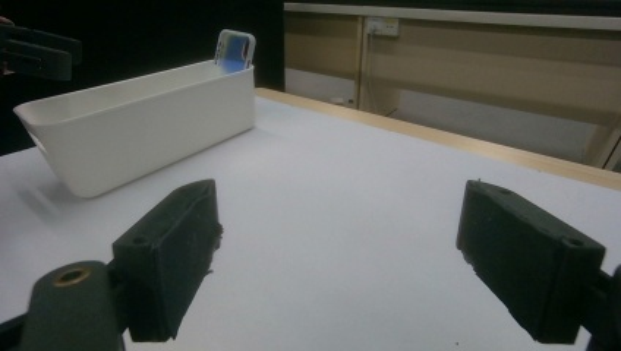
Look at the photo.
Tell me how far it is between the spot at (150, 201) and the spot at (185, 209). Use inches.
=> 12.4 in
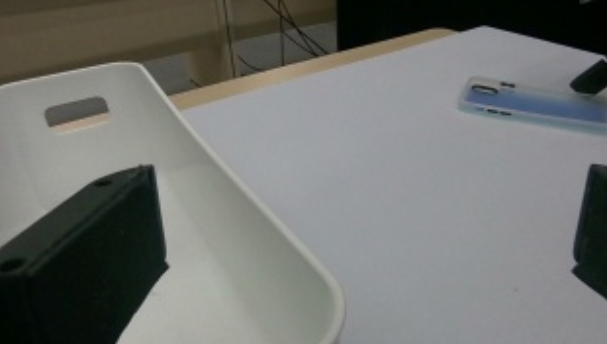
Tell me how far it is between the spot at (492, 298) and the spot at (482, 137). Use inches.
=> 6.9 in
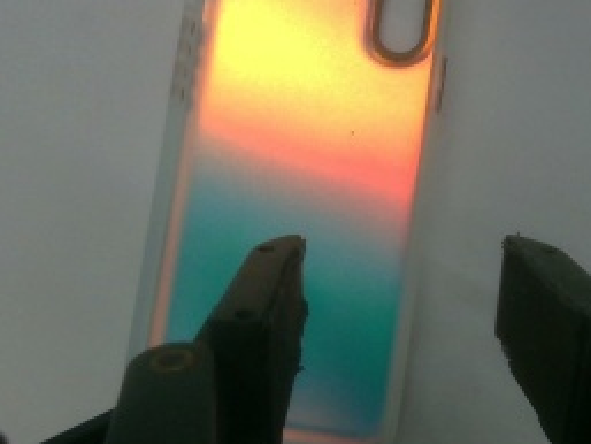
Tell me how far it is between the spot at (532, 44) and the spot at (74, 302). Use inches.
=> 6.5 in
